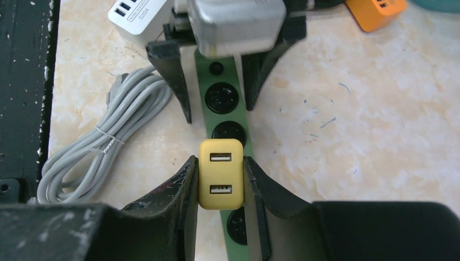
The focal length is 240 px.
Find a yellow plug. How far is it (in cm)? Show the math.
Position in the image: (221, 191)
Opposite edges: (221, 138), (221, 209)
Span in the image = 209 - 138 = 71 px
True span ~ 3.9 cm
Distance from the camera = focal length * true span / span in the image = 240 * 3.9 / 71 = 13.2 cm
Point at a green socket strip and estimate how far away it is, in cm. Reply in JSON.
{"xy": [237, 250], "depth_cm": 22.6}
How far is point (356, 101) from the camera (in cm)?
30.0
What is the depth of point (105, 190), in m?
0.257
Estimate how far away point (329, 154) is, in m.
0.283
